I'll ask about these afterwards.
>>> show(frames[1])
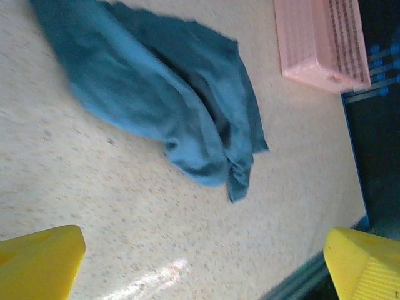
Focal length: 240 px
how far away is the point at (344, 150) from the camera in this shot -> 63.8 cm
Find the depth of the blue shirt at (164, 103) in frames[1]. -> 26.8 cm
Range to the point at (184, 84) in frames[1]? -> 27.2 cm
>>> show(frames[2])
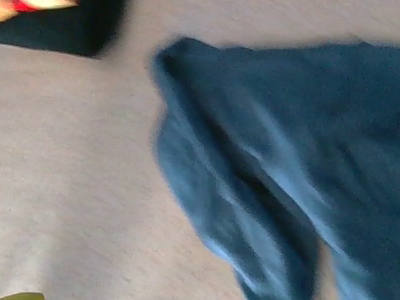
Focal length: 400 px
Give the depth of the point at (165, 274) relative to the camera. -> 41.9 cm
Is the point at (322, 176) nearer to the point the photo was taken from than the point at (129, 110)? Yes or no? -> yes
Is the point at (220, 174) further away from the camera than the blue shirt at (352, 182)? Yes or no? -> yes
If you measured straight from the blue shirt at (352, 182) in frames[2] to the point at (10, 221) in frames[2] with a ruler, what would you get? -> 49.3 cm
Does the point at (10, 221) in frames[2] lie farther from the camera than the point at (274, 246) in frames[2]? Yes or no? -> yes
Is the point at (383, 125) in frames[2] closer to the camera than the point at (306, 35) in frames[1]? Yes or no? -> yes
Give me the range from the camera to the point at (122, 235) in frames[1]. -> 27.8 cm
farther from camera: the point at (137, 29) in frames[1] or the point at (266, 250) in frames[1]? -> the point at (266, 250) in frames[1]
